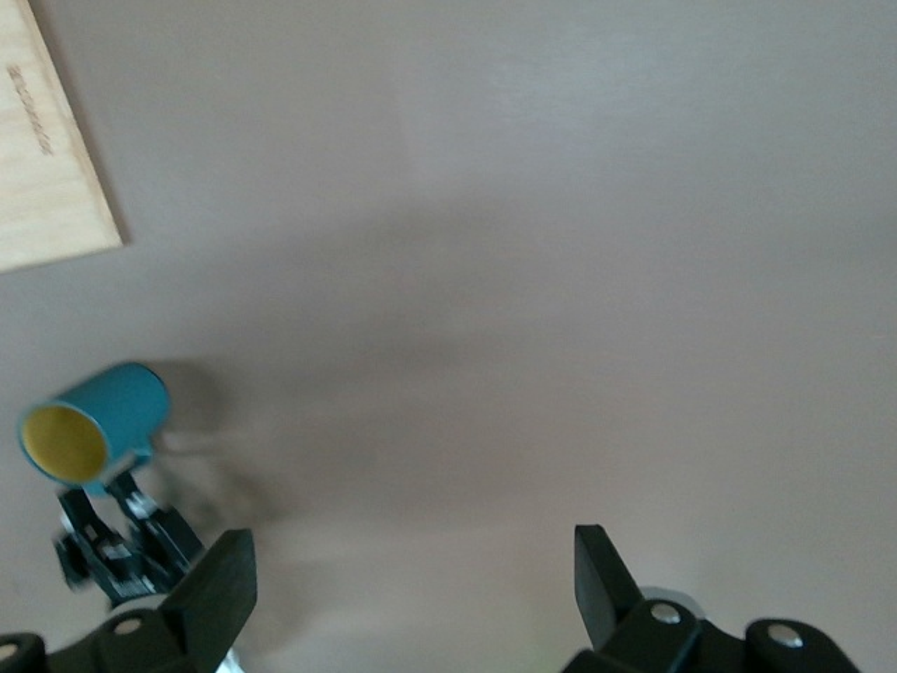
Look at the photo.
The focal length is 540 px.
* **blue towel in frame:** No.
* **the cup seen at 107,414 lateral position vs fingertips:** 28.1 cm to the left.
